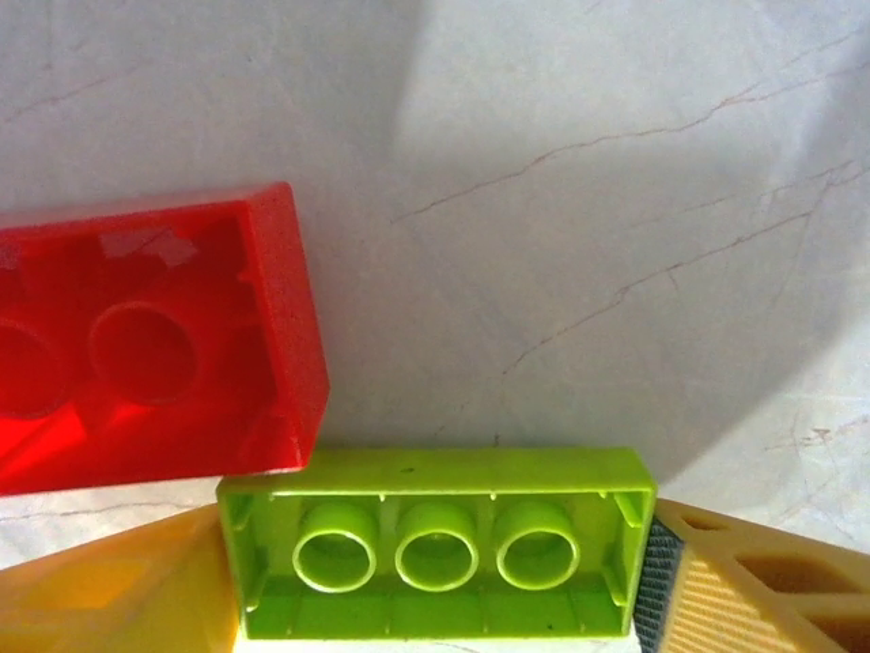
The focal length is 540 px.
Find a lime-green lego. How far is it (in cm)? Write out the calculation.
Position in the image: (373, 543)
Edge pixels: (228, 545), (645, 542)
Span in pixels = sqrt((645 - 228)^2 + (545 - 542)^2) = 417 px
True span ≈ 6.3 cm
Depth = focal length * true span / span in pixels = 540 * 6.3 / 417 = 8.2 cm
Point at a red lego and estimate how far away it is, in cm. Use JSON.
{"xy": [161, 353], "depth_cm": 6.1}
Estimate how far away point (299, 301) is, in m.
0.07
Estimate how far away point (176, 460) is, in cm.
6.4
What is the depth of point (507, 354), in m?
0.08
